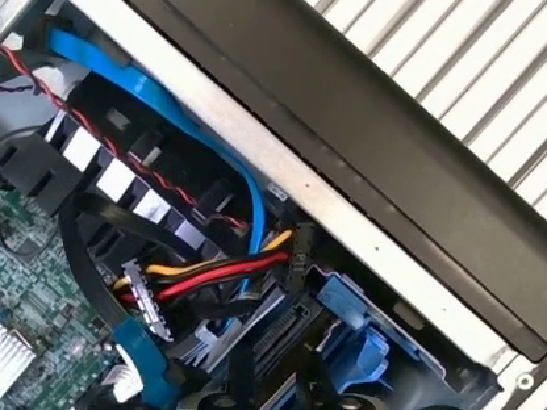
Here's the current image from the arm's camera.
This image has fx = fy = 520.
Report the depth value at the spot at pixel <190, 375>. Answer in inches.
Answer: 5.0 inches
What's the depth to the spot at pixel <262, 192>, in inches?
Answer: 7.9 inches
What's the additional depth of the spot at pixel <372, 358> compared with the spot at pixel <542, 350>, in inches?
Answer: 1.1 inches
The spot at pixel <272, 180>: less than 10 inches from camera? Answer yes or no.
Answer: yes
The spot at pixel <517, 295> from the spot at pixel <190, 375>, distance, in inches?
Answer: 4.0 inches
